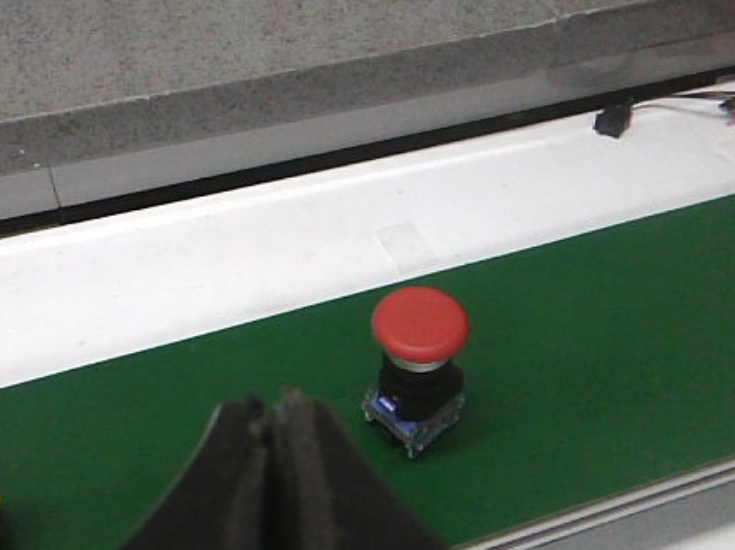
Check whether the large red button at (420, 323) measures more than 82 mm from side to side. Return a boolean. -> False
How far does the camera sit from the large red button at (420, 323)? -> 14 in.
